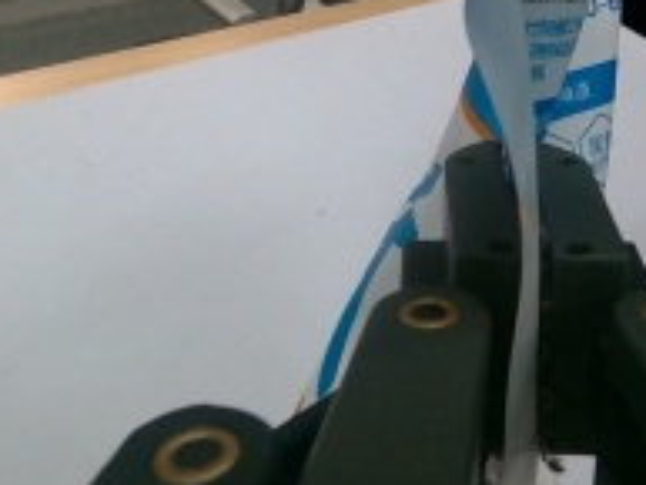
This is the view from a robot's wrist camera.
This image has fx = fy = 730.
Depth estimate for pixel x=373, y=65, please.
a) 44.4 centimeters
b) 23.3 centimeters
Answer: a
Depth estimate for pixel x=366, y=148, please.
a) 23.3 centimeters
b) 101.4 centimeters
c) 38.0 centimeters
d) 62.1 centimeters
Answer: c
Depth estimate for pixel x=312, y=115, please.
a) 78.2 centimeters
b) 39.5 centimeters
Answer: b
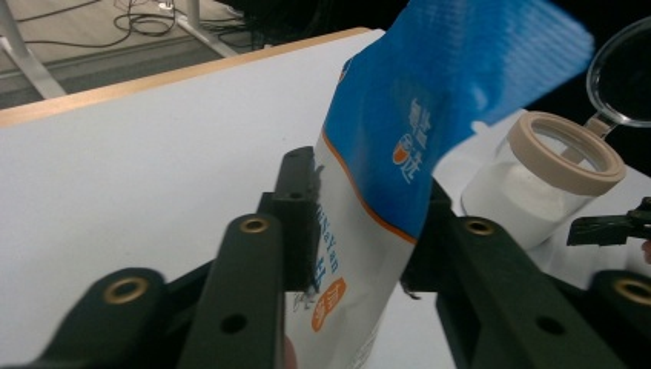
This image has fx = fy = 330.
Depth estimate for the pouch at x=399, y=131, please.
a) 20.1 centimeters
b) 4.5 centimeters
c) 7.4 centimeters
d) 12.2 centimeters
Answer: c
Depth estimate for pixel x=189, y=172, please.
a) 27.0 centimeters
b) 17.7 centimeters
c) 41.2 centimeters
Answer: a
Depth estimate for pixel x=94, y=42, please.
a) 151.6 centimeters
b) 542.8 centimeters
c) 286.8 centimeters
Answer: a
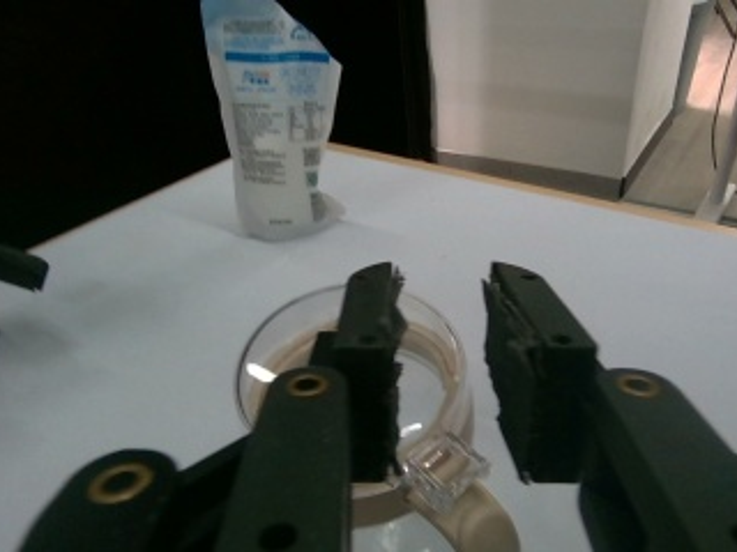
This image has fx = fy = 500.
Depth estimate for the handle at x=454, y=507, please.
a) 6.5 centimeters
b) 13.5 centimeters
Answer: b
Depth estimate for pixel x=576, y=150, please.
a) 267.1 centimeters
b) 164.1 centimeters
Answer: b
Depth estimate for pixel x=77, y=440, please.
a) 17.6 centimeters
b) 29.7 centimeters
Answer: b
